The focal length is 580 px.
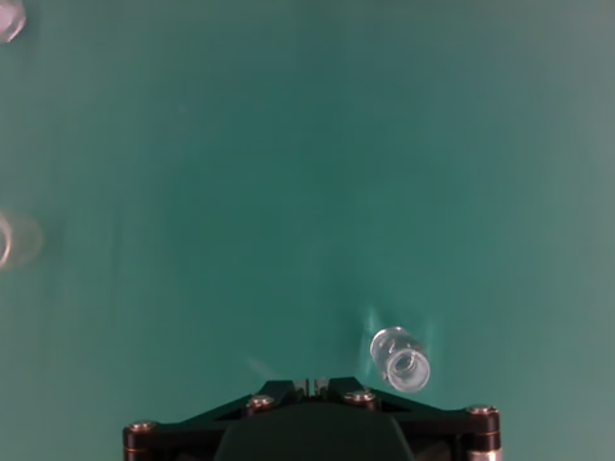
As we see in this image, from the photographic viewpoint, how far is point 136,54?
0.550 meters

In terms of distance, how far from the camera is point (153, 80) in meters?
0.551

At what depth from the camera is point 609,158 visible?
22.00 inches

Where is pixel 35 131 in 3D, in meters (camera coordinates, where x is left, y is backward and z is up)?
(0.255, -0.551, 0.093)

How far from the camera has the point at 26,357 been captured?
21.98 inches

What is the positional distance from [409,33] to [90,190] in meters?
0.337

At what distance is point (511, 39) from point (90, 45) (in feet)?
1.306

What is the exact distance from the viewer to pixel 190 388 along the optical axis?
1.846ft

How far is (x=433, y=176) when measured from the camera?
55.8 centimetres

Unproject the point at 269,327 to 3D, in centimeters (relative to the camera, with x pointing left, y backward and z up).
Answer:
(3.7, -56.1, -9.4)

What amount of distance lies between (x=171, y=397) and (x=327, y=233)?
22.0 cm

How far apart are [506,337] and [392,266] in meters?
0.132

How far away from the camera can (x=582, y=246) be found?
562 mm

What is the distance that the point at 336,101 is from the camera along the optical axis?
55.4cm

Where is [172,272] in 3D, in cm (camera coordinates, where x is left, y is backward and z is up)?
(13.0, -55.8, -4.0)

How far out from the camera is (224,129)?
554 mm

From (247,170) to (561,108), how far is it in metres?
0.308

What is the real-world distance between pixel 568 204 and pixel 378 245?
0.618 feet
